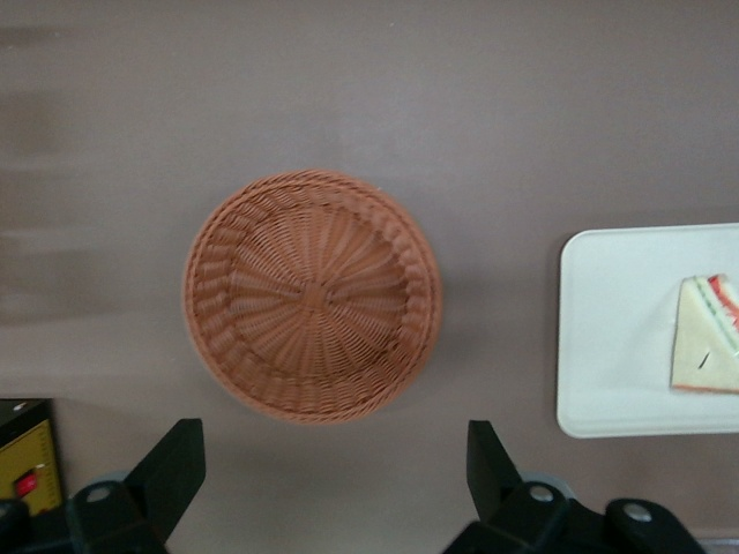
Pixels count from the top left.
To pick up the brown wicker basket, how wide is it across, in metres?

0.288 metres

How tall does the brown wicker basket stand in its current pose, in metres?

0.059 metres

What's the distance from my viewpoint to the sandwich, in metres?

0.555 metres

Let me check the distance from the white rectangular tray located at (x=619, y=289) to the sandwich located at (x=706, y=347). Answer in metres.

0.136 metres

